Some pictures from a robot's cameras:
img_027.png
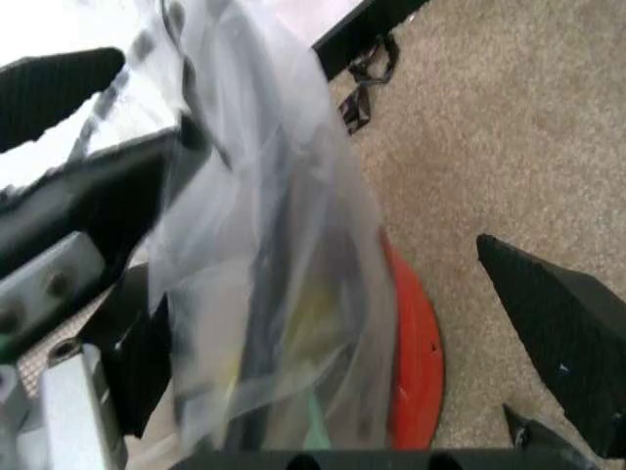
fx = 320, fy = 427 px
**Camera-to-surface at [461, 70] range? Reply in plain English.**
From where the picture was taken, the surface at [461, 70] is about 35.5 centimeters away.

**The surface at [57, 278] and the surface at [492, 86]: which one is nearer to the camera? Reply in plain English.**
From the camera's viewpoint, the closer of the surface at [57, 278] and the surface at [492, 86] is the surface at [57, 278].

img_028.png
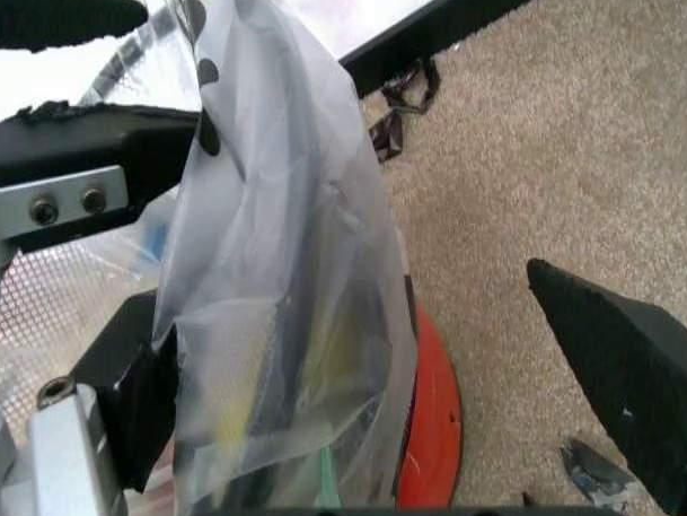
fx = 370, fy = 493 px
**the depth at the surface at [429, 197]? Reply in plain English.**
The scene depth at the surface at [429, 197] is 38.9 centimeters.

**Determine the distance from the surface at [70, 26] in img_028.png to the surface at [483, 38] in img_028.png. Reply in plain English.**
A string stretched from the surface at [70, 26] in img_028.png to the surface at [483, 38] in img_028.png would measure 39.4 centimeters.

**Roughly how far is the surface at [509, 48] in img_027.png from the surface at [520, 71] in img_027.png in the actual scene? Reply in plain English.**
The actual distance between the surface at [509, 48] in img_027.png and the surface at [520, 71] in img_027.png is close to 2.7 centimeters.

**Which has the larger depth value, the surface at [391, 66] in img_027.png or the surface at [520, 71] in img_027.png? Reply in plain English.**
Depth comparison of the surface at [391, 66] in img_027.png and the surface at [520, 71] in img_027.png: the farther is the surface at [391, 66] in img_027.png.

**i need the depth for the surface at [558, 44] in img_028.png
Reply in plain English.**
From the lens, the surface at [558, 44] in img_028.png is about 36.9 centimeters away.

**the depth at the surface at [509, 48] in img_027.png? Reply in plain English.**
Measured from the camera, the surface at [509, 48] in img_027.png is 33.0 centimeters away.

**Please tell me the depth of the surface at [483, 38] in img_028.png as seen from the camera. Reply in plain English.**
The picture puts the surface at [483, 38] in img_028.png at a depth of 41.6 centimeters.

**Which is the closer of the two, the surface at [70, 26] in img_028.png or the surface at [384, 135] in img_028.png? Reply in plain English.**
Of the surface at [70, 26] in img_028.png and the surface at [384, 135] in img_028.png, the shallower in depth is the surface at [70, 26] in img_028.png.

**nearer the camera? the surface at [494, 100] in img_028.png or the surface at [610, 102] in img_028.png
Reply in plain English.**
Between the surface at [494, 100] in img_028.png and the surface at [610, 102] in img_028.png, the one more in the foreground is the surface at [610, 102] in img_028.png.

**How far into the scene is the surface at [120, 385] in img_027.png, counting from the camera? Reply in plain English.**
In camera coordinates, the surface at [120, 385] in img_027.png has a depth of 7.4 centimeters.

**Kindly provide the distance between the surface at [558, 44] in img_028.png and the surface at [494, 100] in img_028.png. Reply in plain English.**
The real-world distance between the surface at [558, 44] in img_028.png and the surface at [494, 100] in img_028.png is approximately 7.1 centimeters.

